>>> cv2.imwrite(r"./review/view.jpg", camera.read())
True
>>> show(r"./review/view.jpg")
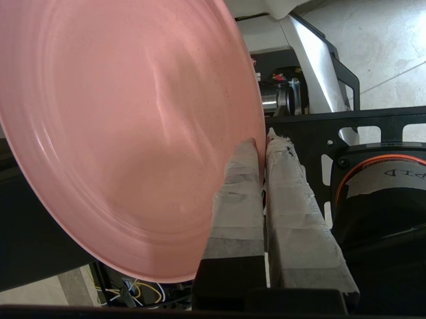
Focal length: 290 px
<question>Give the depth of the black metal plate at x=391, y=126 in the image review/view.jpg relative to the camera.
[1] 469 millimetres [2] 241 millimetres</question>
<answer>2</answer>
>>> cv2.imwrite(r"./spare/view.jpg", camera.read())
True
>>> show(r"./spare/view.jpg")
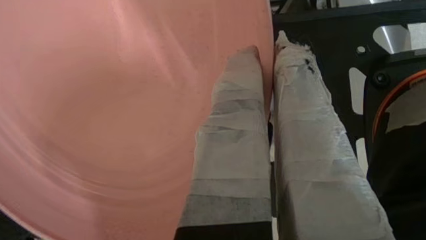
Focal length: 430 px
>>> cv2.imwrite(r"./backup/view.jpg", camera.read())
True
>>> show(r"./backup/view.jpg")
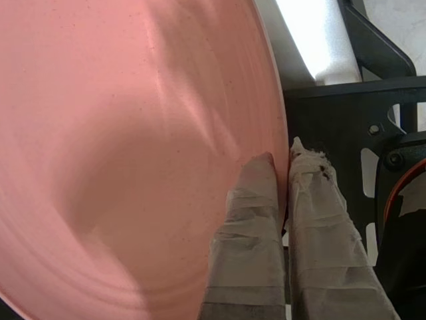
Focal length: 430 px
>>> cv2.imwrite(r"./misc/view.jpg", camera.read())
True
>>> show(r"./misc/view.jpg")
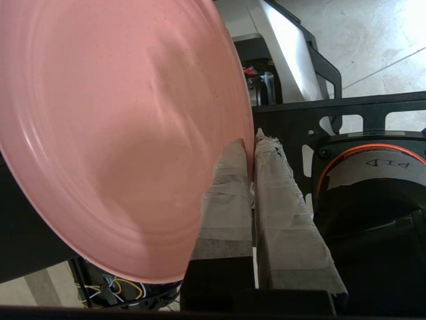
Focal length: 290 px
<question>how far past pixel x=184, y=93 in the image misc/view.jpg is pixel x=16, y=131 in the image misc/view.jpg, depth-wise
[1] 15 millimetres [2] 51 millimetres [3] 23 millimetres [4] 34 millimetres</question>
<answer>4</answer>
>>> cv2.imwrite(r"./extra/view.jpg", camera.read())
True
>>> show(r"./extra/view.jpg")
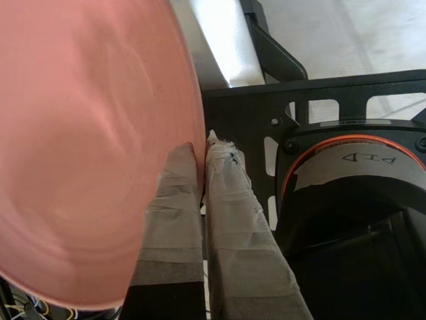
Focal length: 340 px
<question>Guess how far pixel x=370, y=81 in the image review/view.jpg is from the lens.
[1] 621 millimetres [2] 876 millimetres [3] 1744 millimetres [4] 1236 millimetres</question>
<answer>2</answer>
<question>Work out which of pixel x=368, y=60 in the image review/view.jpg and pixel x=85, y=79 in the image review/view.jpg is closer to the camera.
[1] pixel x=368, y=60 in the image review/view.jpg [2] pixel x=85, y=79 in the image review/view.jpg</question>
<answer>2</answer>
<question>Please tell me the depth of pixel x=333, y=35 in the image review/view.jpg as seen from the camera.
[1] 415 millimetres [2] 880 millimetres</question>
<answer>2</answer>
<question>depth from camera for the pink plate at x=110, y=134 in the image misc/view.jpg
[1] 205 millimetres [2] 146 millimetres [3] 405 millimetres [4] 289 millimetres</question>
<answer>1</answer>
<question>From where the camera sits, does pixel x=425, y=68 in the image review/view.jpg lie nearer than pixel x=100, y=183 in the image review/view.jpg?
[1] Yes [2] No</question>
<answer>2</answer>
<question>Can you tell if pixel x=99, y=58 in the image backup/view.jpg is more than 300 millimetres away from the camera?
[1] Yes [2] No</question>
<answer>2</answer>
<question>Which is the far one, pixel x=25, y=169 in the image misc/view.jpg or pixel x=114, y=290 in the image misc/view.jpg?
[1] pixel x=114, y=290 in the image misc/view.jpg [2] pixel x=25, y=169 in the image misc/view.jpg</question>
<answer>1</answer>
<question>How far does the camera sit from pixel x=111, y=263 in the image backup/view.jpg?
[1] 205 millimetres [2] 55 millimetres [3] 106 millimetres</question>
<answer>1</answer>
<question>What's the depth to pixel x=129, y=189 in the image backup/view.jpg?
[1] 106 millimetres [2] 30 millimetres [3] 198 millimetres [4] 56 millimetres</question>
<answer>3</answer>
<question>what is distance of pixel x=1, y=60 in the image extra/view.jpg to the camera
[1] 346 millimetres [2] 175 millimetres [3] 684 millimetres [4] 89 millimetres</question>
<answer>2</answer>
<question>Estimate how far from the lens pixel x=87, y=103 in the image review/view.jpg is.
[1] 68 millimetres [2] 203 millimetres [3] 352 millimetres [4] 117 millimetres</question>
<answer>2</answer>
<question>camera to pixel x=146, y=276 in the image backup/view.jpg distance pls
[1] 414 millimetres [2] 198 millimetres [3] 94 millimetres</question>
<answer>2</answer>
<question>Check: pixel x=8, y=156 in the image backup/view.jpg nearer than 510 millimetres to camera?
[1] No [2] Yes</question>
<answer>2</answer>
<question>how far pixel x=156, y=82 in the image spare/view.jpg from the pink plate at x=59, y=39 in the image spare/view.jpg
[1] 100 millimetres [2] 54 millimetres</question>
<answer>2</answer>
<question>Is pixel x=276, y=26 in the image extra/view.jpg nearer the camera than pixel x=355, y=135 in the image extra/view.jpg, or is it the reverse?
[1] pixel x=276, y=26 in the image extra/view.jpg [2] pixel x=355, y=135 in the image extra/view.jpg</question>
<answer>2</answer>
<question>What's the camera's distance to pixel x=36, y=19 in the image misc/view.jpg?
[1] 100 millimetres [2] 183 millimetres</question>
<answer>2</answer>
